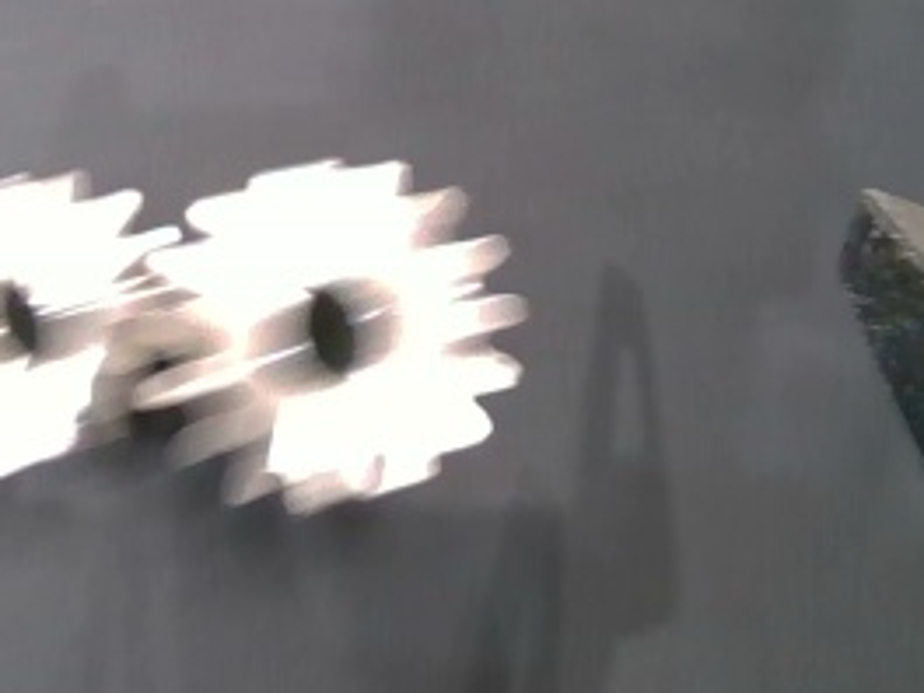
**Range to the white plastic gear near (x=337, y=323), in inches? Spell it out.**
Seven inches

